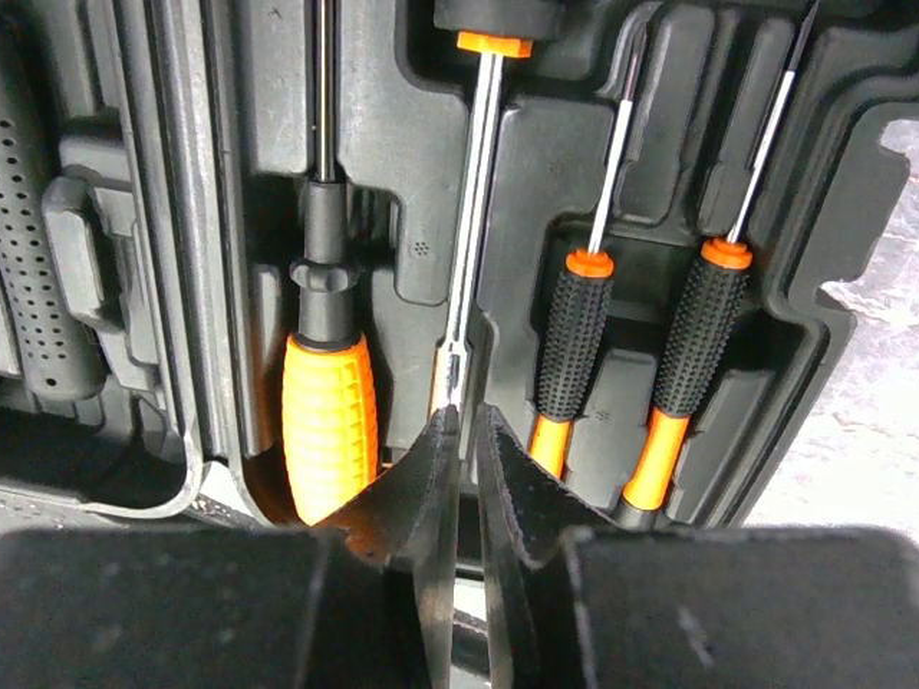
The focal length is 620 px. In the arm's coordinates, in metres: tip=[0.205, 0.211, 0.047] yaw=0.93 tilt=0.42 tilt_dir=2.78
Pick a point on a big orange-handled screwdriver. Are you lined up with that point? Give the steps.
Big orange-handled screwdriver: pixel (711, 294)
Spot straight below the gripper: (477, 384)
Offset right in the image: about 0.054 m
Offset up in the image: about 0.029 m
Image right, in the arm's axes = (cos(yaw), sin(yaw)) = (cos(0.93), sin(0.93)) = (0.598, 0.802)
Image up, in the arm's axes = (-sin(yaw), cos(yaw)) = (-0.802, 0.598)
Move = offset right * image right + offset up * image up = 0.054 * (0.598, 0.802) + 0.029 * (-0.802, 0.598) = (0.009, 0.061) m
Target = tip + move = (0.205, 0.211) + (0.009, 0.061) = (0.214, 0.272) m
Length of the move = sqrt(0.009^2 + 0.061^2) = 0.062 m
Lined up (within 0.02 m)? 0.062 >= 0.02, so no
